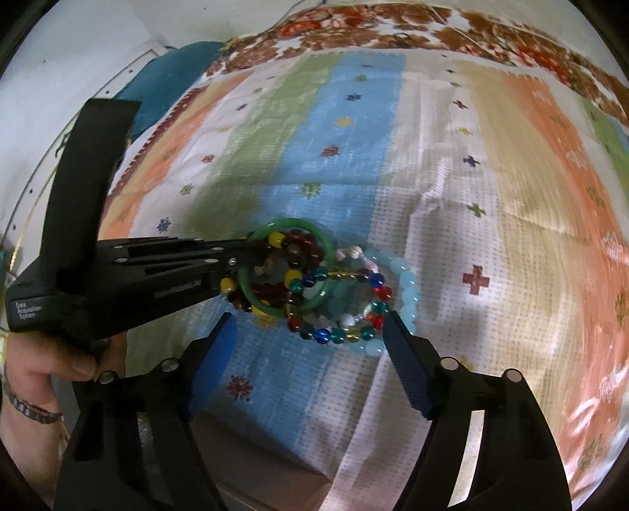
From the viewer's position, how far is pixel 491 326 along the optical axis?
0.393 ft

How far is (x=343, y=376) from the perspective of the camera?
140 mm

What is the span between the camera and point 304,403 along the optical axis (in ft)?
0.453

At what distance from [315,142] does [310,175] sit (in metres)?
0.053

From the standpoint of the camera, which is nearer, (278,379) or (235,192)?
(278,379)

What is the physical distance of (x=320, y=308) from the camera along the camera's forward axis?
16.3 cm

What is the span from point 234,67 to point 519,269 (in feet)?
2.569

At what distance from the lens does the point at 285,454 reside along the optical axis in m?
0.125

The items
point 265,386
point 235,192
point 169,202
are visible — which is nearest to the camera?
point 265,386

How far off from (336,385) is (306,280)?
0.233ft

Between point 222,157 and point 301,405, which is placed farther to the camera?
point 222,157

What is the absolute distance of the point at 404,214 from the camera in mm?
172

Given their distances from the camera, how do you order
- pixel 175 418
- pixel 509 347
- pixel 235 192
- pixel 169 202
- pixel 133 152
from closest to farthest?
pixel 175 418 → pixel 509 347 → pixel 235 192 → pixel 169 202 → pixel 133 152

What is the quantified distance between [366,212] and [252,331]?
12.7 cm

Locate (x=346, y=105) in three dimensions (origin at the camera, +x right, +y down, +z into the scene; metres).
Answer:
(0.041, -0.193, 0.263)

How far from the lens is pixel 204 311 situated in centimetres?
19.1

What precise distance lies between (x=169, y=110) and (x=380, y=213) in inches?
27.30

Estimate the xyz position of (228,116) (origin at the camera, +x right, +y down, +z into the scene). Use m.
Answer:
(-0.144, -0.237, 0.340)

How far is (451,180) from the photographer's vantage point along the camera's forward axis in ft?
0.565

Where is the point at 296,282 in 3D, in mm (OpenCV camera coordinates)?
(-11, 16, 157)

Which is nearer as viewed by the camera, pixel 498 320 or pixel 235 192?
pixel 498 320

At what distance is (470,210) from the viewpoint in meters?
0.156

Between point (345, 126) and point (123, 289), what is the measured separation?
260 millimetres
